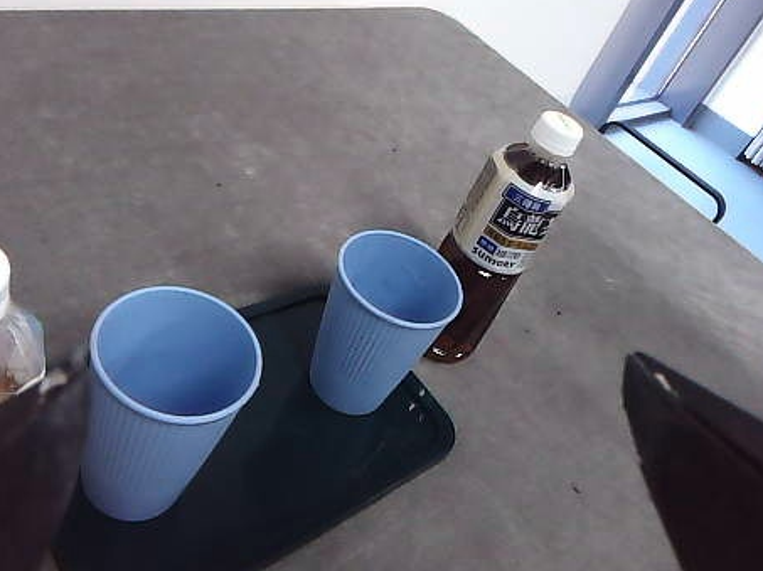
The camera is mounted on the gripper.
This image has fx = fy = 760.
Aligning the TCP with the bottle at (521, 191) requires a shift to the right.
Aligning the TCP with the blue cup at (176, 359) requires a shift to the left.
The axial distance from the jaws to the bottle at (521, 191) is 37.3 centimetres.
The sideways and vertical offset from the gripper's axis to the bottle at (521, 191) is 10.7 centimetres right and 10.4 centimetres down.
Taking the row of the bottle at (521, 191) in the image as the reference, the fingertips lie below it.
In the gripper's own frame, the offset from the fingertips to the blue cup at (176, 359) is 10.3 centimetres left, 16.2 centimetres down and 26.1 centimetres forward.
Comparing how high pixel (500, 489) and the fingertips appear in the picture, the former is lower.
